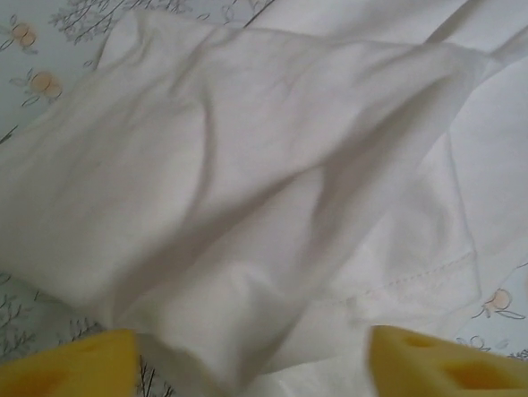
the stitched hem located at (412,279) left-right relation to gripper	right
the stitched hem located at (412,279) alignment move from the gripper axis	right 75 millimeters, then down 24 millimeters
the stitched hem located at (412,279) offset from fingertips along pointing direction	62 millimeters
